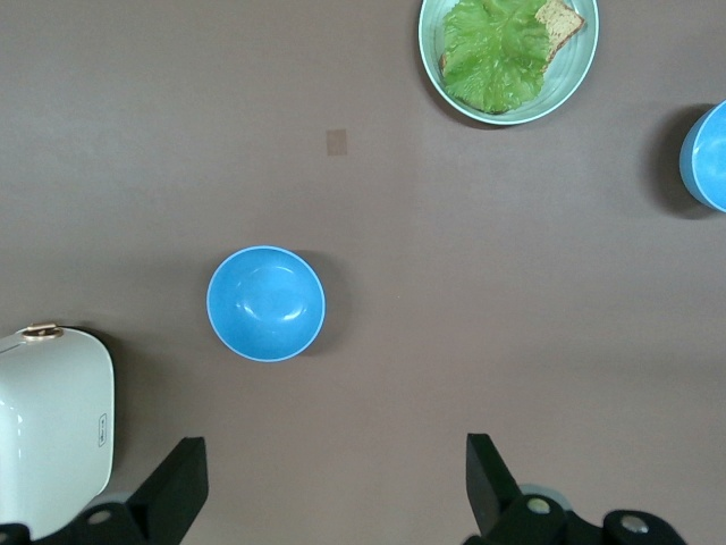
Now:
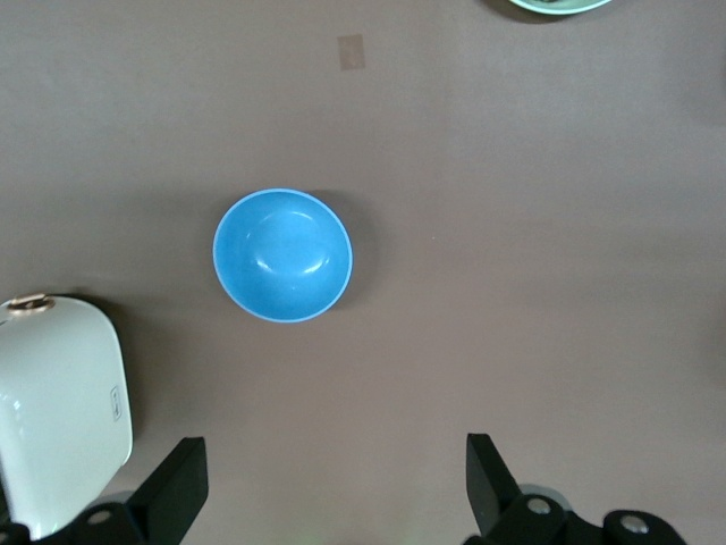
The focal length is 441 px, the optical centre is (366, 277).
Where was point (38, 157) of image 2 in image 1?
[70, 208]
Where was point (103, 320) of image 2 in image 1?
[103, 351]
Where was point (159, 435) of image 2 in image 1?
[138, 466]
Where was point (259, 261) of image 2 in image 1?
[245, 307]
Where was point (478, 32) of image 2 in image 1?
[438, 133]
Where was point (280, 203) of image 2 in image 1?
[268, 259]
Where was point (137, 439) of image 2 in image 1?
[117, 469]
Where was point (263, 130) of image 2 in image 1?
[260, 198]
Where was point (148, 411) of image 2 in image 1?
[130, 441]
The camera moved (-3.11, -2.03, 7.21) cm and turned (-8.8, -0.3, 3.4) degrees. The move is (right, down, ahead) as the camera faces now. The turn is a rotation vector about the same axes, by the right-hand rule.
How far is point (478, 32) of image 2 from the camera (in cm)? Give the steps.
Same point in image 1: (438, 133)
Lens distortion: small
Without the rotation = (438, 133) rotated by (8.8, 0.3, -3.4) degrees = (434, 49)
Parallax in x = 434 - 478 = -44 px
Pixels from centre = 434 - 366 = 68 px
Depth = (focal length × move right - pixels from centre × move ahead) / parallax = (441 × (-3.11) - 68 × 7.21) / (-44) = (-1371.51 - 490.28) / (-44) = -1861.79 / (-44) = 42.3 cm
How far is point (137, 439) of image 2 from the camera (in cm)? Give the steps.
Same point in image 1: (117, 469)
Lens distortion: small
Without the rotation = (117, 469) rotated by (8.8, 0.3, -3.4) degrees = (143, 406)
Parallax in y = 406 - 439 = -33 px
Pixels from centre = 406 - 277 = 129 px
Depth = (focal length × move down - pixels from centre × move ahead) / parallax = (441 × (-2.03) - 129 × 7.21) / (-33) = (-895.23 - 930.09) / (-33) = -1825.32 / (-33) = 55.3 cm
